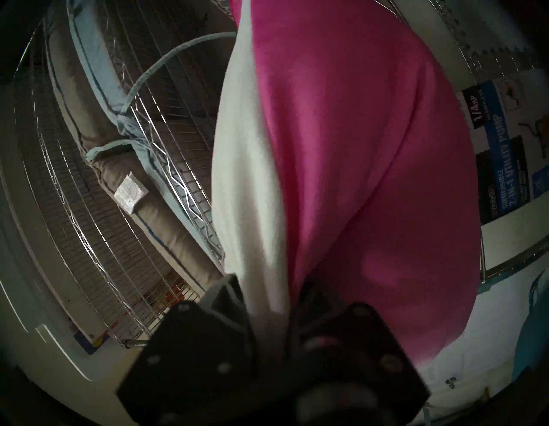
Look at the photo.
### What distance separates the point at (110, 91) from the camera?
Approximately 32.4 centimeters.

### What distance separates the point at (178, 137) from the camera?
Approximately 38.2 centimeters.

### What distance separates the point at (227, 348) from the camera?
Approximately 6.0 centimeters.

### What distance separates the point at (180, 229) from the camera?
Approximately 43.3 centimeters.

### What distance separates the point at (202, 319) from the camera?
Approximately 7.1 centimeters.

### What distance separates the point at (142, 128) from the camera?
Approximately 30.5 centimeters.

